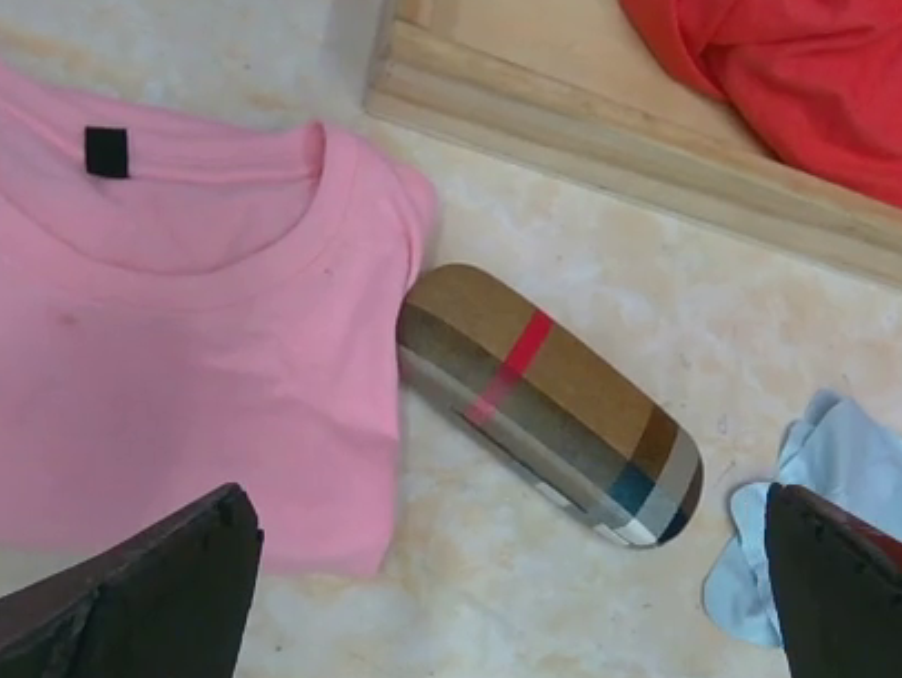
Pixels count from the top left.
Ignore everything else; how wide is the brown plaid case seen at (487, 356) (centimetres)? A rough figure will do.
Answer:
Around 6 centimetres, I'd say.
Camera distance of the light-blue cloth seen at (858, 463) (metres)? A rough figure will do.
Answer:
Roughly 0.45 metres from the viewpoint.
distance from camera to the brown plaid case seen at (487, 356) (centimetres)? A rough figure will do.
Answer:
Somewhere near 36 centimetres.
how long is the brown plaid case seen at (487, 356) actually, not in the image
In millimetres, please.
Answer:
My estimate is 155 millimetres.
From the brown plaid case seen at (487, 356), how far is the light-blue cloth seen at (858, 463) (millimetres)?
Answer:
Roughly 220 millimetres in a straight line.
